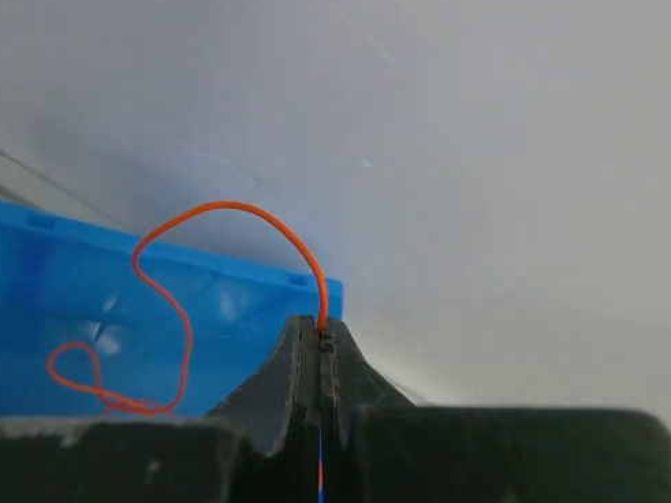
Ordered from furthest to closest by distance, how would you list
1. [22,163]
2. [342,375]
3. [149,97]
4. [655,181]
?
[22,163] > [149,97] > [655,181] > [342,375]

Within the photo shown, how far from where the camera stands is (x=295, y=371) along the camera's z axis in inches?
4.05

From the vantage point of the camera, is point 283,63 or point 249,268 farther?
point 249,268

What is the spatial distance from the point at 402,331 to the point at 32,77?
29.6cm

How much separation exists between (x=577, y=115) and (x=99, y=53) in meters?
0.240

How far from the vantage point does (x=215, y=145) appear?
312 mm

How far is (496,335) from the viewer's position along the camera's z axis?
1.240 ft

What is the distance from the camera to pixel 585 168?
10.02 inches

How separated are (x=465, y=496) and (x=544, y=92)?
232 mm

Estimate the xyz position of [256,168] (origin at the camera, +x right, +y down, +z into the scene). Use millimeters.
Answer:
(-47, -49, 318)

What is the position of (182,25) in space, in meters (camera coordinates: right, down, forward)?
(-0.073, -0.107, 0.256)

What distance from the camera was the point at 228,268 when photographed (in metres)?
0.294

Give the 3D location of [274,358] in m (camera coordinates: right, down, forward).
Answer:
(-0.013, 0.022, 0.111)

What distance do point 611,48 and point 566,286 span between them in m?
0.151

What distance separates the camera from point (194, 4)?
0.807ft

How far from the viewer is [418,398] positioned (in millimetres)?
478

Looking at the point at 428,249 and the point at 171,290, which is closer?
the point at 171,290

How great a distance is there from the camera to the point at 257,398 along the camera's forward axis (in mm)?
89

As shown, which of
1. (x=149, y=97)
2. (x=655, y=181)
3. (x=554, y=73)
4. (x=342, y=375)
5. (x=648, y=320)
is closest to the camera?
(x=342, y=375)

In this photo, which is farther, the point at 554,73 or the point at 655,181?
the point at 655,181

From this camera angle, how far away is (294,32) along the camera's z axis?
0.243m

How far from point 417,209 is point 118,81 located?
18.1 cm

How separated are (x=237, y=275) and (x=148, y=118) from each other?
0.106 m
